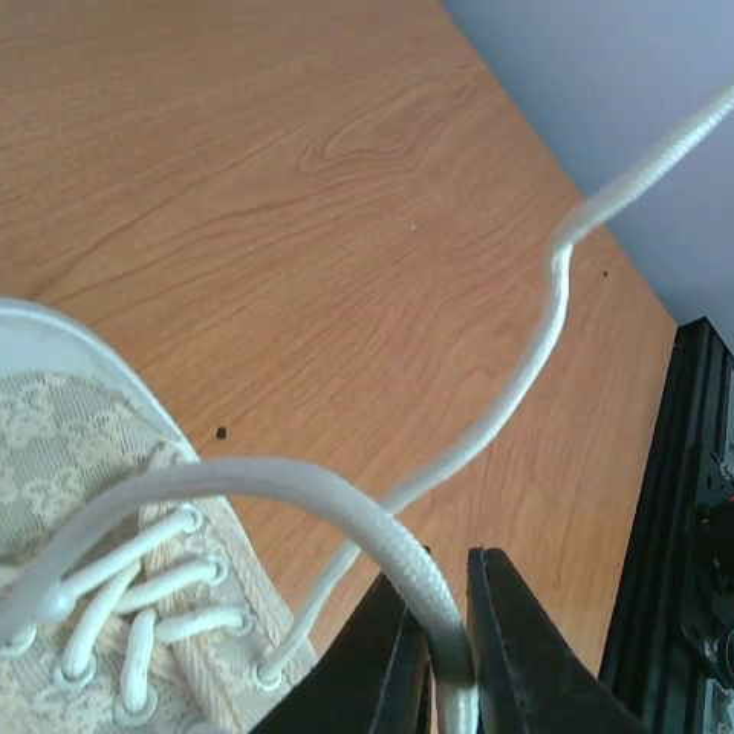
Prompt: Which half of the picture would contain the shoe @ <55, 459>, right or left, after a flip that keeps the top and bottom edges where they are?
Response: right

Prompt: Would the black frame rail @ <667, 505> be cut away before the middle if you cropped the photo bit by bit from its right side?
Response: yes

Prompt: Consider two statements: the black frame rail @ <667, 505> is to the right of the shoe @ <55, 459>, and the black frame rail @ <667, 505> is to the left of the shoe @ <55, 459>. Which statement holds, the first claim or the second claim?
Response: the first claim

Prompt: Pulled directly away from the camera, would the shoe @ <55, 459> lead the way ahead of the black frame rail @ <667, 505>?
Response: no

